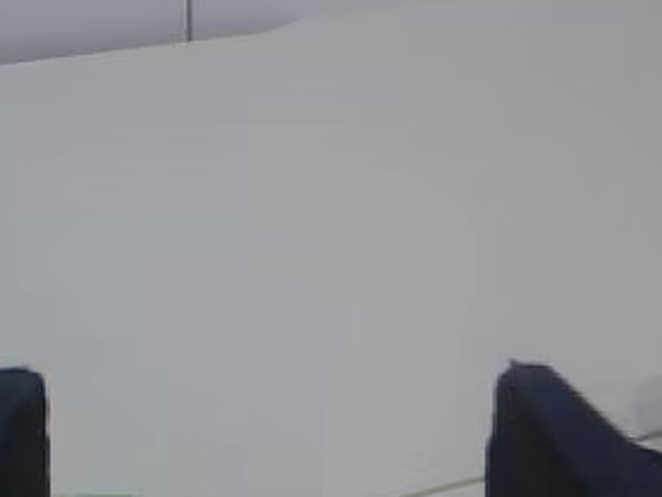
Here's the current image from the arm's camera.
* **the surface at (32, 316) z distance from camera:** 68.9 cm
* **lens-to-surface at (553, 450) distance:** 10.1 cm
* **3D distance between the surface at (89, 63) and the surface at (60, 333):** 39.3 cm
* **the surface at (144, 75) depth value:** 98.5 cm
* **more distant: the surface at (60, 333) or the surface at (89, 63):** the surface at (89, 63)
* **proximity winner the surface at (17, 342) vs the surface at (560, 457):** the surface at (560, 457)
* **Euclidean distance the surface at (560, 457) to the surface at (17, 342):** 60.1 cm
